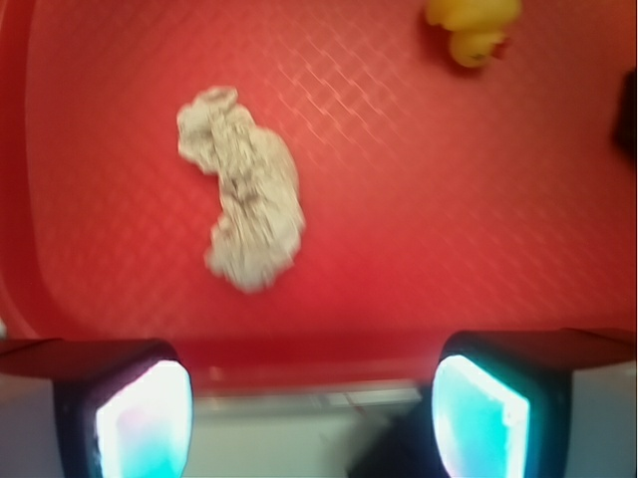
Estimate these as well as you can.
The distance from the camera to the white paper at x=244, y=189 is 11.8 centimeters.
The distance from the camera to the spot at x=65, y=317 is 14.2 centimeters.
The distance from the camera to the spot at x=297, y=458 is 16.2 centimeters.
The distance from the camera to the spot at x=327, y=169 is 14.1 centimeters.
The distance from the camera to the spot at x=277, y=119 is 13.6 centimeters.
